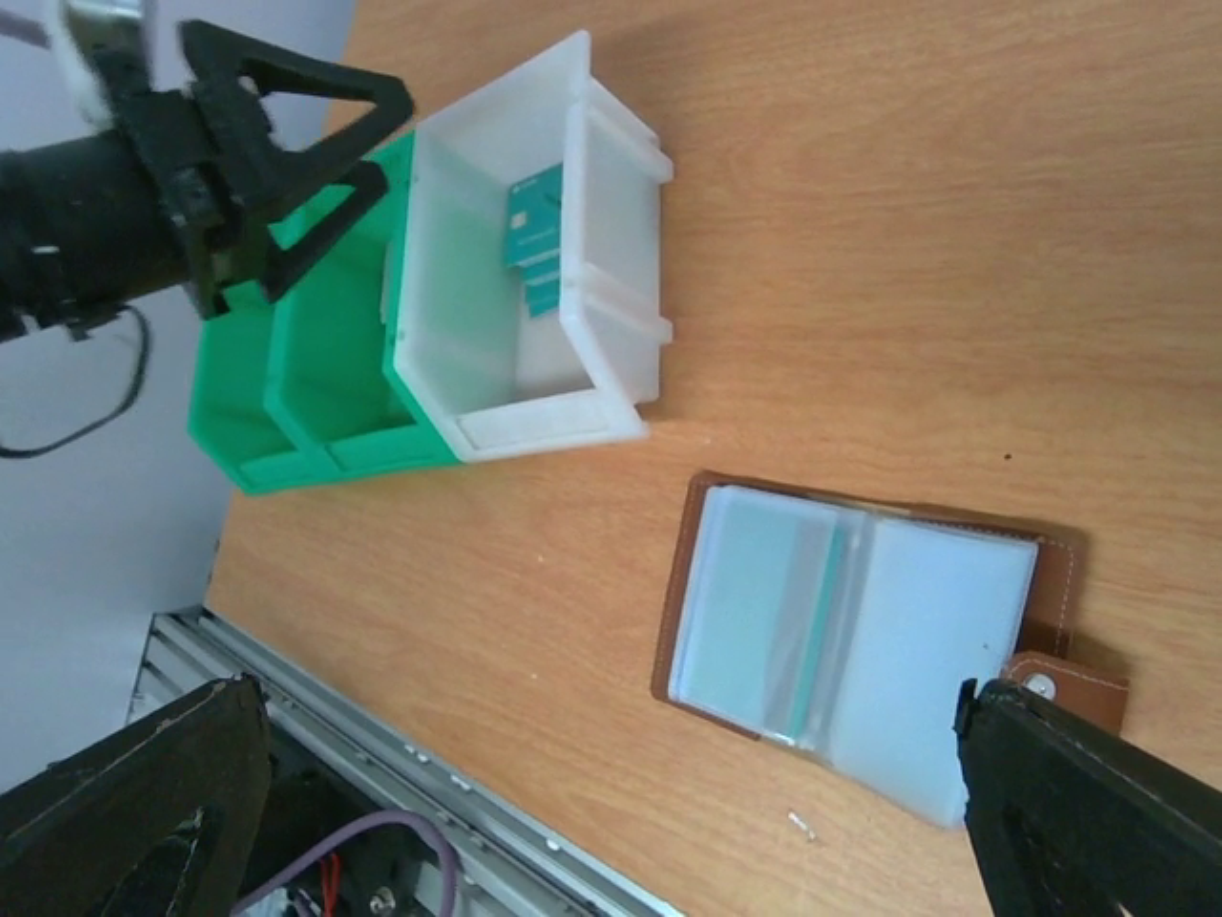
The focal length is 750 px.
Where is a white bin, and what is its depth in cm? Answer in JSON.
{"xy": [510, 383], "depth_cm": 43.3}
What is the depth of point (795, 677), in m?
0.29
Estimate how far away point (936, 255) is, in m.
0.30
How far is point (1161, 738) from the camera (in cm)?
22.8
